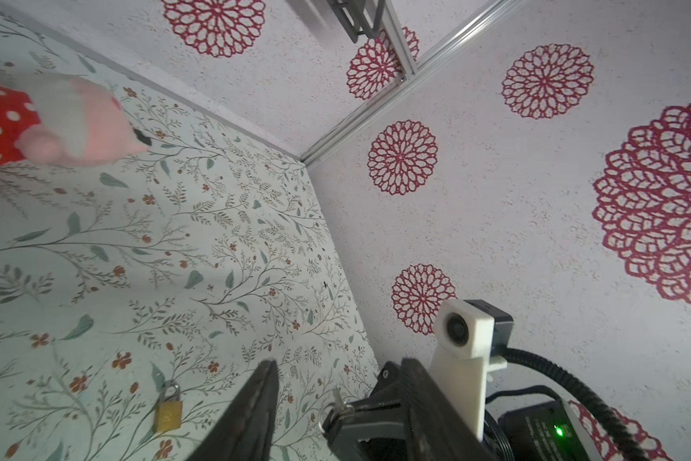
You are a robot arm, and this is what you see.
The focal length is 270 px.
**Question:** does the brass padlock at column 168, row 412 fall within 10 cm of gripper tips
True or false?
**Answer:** false

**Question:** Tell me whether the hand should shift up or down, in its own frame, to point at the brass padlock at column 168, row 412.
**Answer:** down

